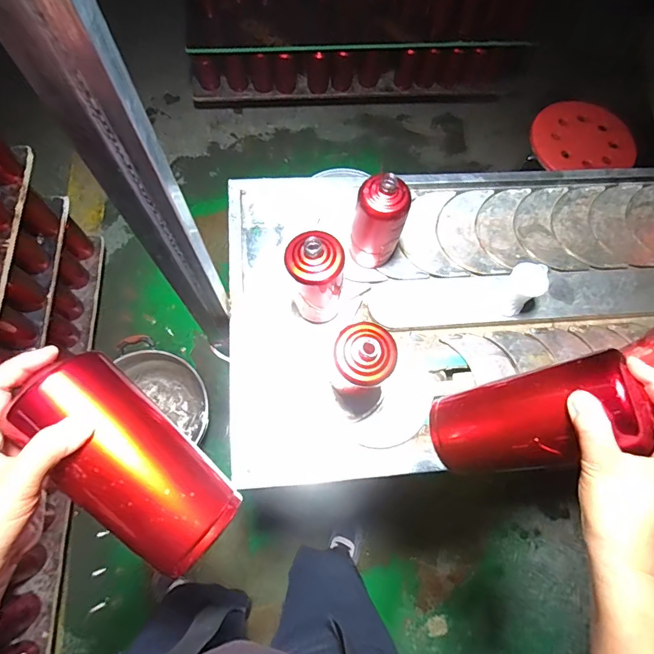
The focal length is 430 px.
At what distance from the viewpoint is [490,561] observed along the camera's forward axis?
1255 millimetres

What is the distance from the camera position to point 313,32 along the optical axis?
1678 mm

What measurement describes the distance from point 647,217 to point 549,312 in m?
0.328

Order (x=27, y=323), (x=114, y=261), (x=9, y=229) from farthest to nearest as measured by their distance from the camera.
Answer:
(x=114, y=261) > (x=27, y=323) > (x=9, y=229)

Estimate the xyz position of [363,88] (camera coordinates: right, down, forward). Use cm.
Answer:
(14.9, -96.6, 175.2)

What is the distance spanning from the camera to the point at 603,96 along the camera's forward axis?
64.48 inches

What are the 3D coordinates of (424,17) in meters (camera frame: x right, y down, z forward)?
(0.362, -1.147, 1.595)

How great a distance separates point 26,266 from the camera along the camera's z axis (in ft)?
3.848

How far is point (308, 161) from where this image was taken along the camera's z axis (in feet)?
6.239

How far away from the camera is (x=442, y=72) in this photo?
1.728 meters

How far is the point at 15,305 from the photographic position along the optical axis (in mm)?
1119

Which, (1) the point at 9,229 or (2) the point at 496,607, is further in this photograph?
(2) the point at 496,607

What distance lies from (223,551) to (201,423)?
38.9 cm

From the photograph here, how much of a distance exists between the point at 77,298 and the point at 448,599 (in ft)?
4.645

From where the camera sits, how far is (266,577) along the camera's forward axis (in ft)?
4.113

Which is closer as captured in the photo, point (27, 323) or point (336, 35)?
point (27, 323)

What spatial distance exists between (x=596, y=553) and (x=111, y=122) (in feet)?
1.572

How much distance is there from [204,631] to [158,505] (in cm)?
23.8

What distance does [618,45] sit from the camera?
1.535 metres

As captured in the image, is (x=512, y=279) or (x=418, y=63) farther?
(x=418, y=63)

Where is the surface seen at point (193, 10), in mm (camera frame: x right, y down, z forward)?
(-472, -1117, 1528)

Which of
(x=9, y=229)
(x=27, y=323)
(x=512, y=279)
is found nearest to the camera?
(x=512, y=279)

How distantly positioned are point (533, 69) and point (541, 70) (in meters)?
0.029
